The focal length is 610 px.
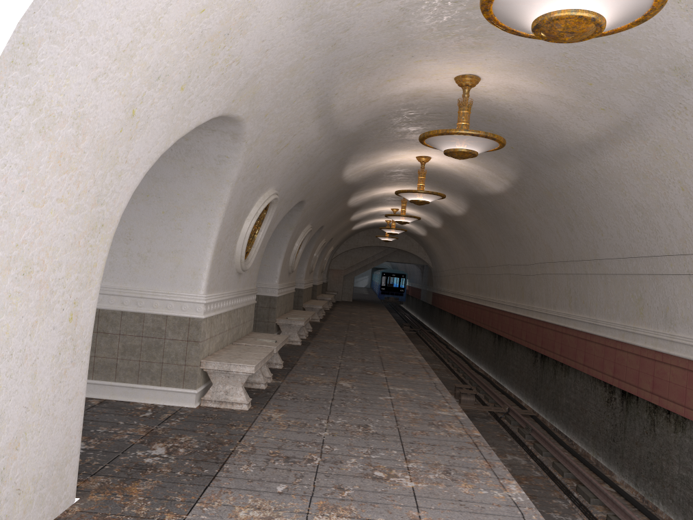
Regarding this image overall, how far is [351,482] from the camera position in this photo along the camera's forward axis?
15.5ft

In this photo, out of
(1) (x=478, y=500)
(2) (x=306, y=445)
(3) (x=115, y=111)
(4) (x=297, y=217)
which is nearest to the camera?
(3) (x=115, y=111)

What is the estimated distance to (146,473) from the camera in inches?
177

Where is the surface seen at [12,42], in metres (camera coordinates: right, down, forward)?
(-1.28, -0.83, 2.33)

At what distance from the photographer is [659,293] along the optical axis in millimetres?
7776

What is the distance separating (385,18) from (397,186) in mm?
10993

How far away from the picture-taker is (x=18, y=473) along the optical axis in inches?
124

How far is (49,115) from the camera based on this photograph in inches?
109

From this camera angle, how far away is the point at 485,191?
42.9ft

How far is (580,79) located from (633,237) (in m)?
2.83

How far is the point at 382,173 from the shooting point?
44.6 ft

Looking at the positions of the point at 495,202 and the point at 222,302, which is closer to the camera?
the point at 222,302

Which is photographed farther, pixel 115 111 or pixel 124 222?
pixel 124 222

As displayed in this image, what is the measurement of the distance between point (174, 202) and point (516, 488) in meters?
4.34

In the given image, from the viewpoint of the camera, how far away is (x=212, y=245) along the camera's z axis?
6616 mm

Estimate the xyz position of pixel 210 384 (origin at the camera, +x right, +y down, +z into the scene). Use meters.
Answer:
(-1.63, 1.50, 7.27)

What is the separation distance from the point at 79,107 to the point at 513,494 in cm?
409

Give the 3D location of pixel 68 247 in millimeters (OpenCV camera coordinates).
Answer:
(-1548, -70, 3377)

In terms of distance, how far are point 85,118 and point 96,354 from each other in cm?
422

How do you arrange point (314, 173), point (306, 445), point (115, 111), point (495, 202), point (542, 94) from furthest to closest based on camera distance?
point (495, 202), point (314, 173), point (542, 94), point (306, 445), point (115, 111)

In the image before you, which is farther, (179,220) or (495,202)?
(495,202)

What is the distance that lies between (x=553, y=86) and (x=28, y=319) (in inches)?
228

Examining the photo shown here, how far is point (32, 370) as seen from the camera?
3.21m
